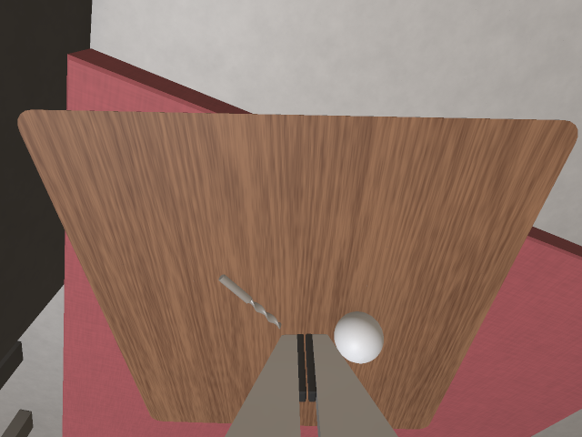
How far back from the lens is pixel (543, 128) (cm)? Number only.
20.4

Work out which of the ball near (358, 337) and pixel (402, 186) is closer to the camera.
pixel (402, 186)

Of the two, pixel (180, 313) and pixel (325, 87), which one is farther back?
pixel (325, 87)

